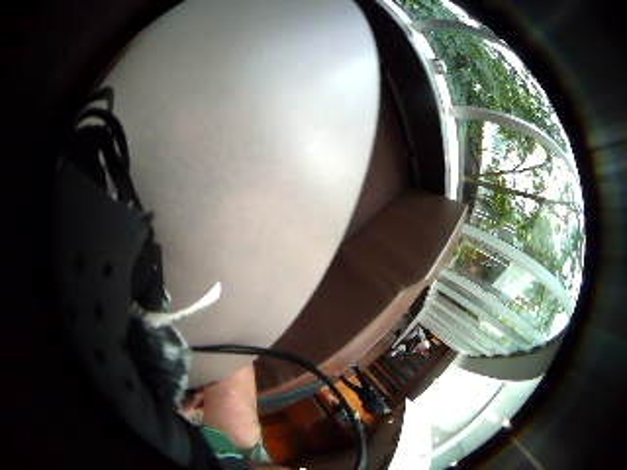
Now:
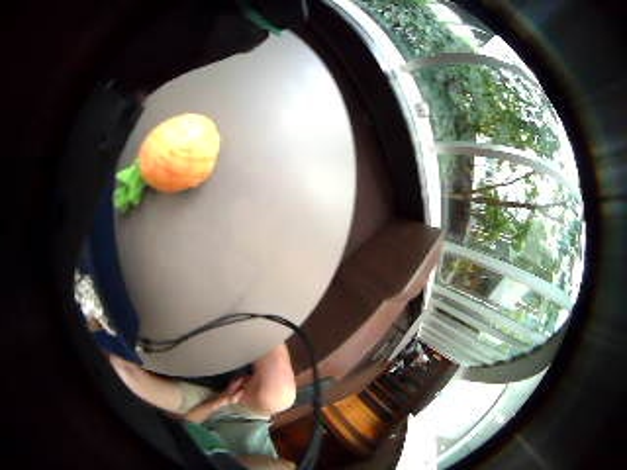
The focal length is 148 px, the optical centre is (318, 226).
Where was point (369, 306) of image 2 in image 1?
[382, 297]
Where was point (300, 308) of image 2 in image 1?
[254, 320]
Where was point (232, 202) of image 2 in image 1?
out of view
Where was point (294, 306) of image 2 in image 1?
[236, 316]
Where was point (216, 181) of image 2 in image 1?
out of view
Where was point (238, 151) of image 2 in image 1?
out of view
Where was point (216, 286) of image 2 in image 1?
out of view
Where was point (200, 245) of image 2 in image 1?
out of view
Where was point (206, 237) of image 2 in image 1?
out of view
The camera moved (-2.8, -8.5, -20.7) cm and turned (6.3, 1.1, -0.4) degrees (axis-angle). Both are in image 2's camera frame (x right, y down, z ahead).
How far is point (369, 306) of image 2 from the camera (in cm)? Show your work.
In image 1: (382, 297)
Lens distortion: too large to triangulate
Depth by eye ≈ 69.7 cm
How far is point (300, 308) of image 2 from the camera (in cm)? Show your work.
In image 1: (254, 320)
Lens distortion: too large to triangulate
Depth by eye ≈ 32.4 cm
